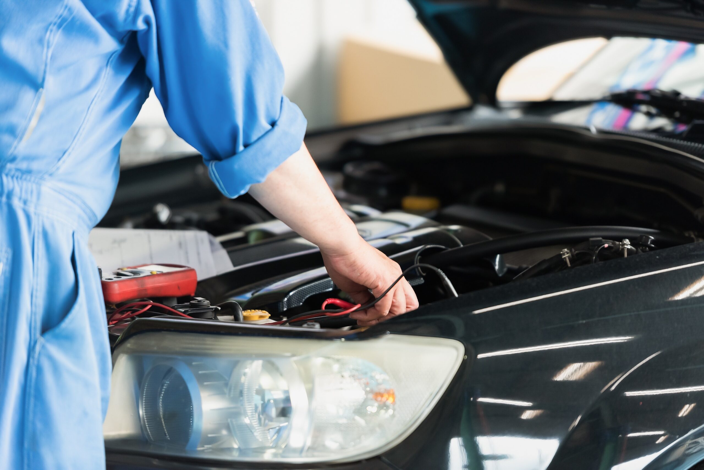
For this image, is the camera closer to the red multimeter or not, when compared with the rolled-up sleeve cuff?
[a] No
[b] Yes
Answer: a
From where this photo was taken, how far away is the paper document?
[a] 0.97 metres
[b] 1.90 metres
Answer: b
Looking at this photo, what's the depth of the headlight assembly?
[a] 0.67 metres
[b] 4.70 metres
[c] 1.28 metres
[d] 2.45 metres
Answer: c
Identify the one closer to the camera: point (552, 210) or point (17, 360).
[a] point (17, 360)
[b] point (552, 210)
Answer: a
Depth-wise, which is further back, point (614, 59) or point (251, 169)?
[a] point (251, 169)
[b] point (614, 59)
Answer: b
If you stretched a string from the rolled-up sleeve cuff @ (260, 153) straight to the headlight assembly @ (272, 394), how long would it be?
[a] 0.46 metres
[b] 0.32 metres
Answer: b
